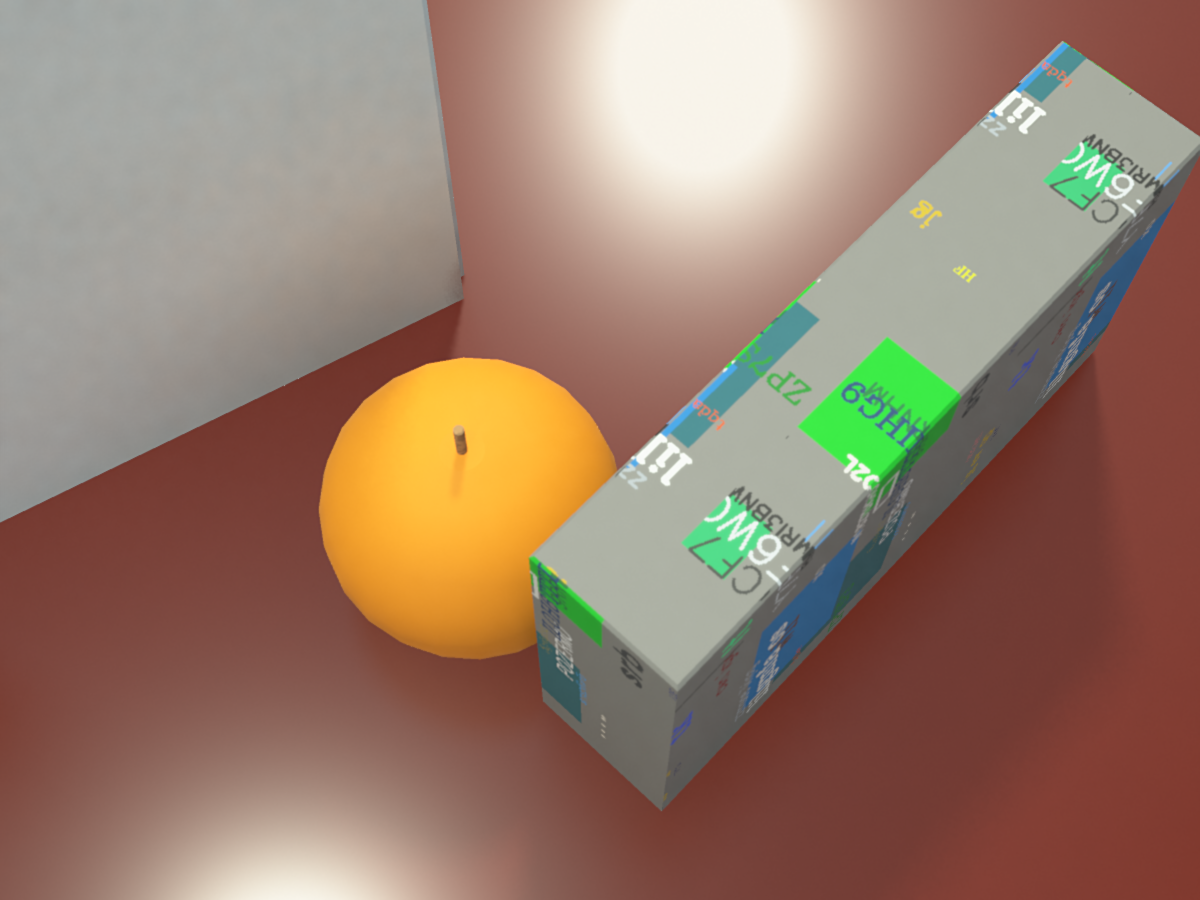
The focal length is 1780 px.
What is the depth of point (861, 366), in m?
0.361
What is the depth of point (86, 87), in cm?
33.7
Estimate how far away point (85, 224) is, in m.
0.371
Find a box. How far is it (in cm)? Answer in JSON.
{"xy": [850, 423], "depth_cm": 35.6}
